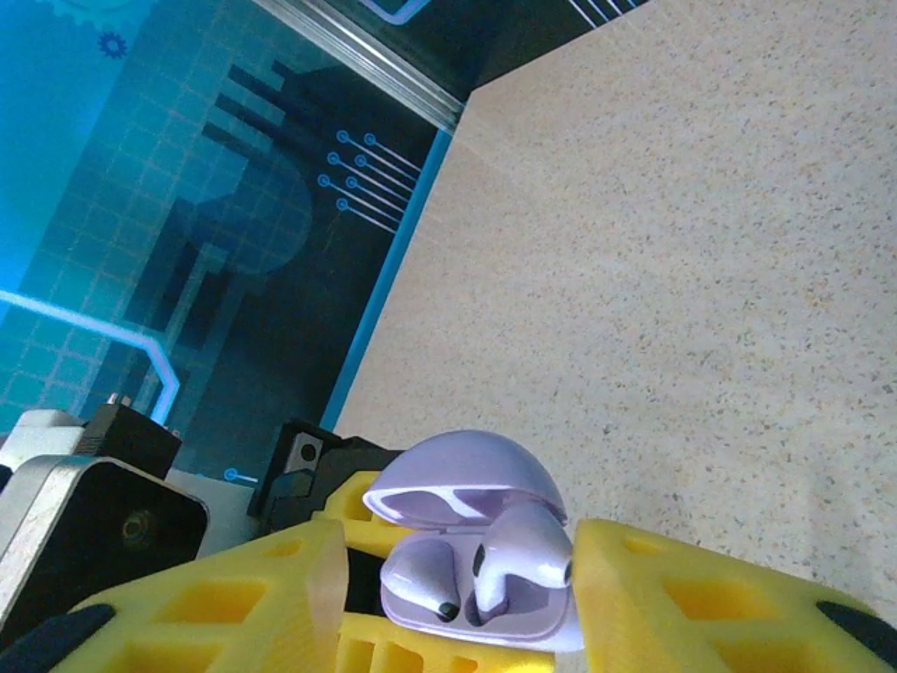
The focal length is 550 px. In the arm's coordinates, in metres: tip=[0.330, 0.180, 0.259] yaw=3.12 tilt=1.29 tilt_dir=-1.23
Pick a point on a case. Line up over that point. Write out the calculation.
Case: at (453, 483)
Spot straight below the gripper: (504, 557)
Error right in the picture ≈ -0.007 m
Error up in the picture ≈ 0.015 m
Picture right, in the arm's axes = (cos(yaw), sin(yaw)) = (cos(3.12), sin(3.12)) = (-1.000, 0.022)
Picture up, in the arm's axes = (-sin(yaw), cos(yaw)) = (-0.022, -1.000)
Move = error right · picture right + error up · picture up = -0.007 · (-1.000, 0.022) + 0.015 · (-0.022, -1.000) = (0.007, -0.015) m
Target = tip + move = (0.330, 0.180) + (0.007, -0.015) = (0.337, 0.165) m
Length of the move = √(0.007² + (-0.015)²) = 0.017 m
Lined up already (within 0.02 m)? 0.017 < 0.02, so yes
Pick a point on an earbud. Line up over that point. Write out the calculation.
Earbud: at (418, 571)
Spot straight below the gripper: (504, 557)
Error right in the picture ≈ -0.022 m
Error up in the picture ≈ 0.001 m
Picture right, in the arm's axes = (cos(yaw), sin(yaw)) = (cos(3.12), sin(3.12)) = (-1.000, 0.022)
Picture up, in the arm's axes = (-sin(yaw), cos(yaw)) = (-0.022, -1.000)
Move = error right · picture right + error up · picture up = -0.022 · (-1.000, 0.022) + 0.001 · (-0.022, -1.000) = (0.022, -0.001) m
Target = tip + move = (0.330, 0.180) + (0.022, -0.001) = (0.352, 0.179) m
Length of the move = √(0.022² + (-0.001)²) = 0.022 m
Lined up already (within 0.02 m)? 0.022 ≥ 0.02, so no
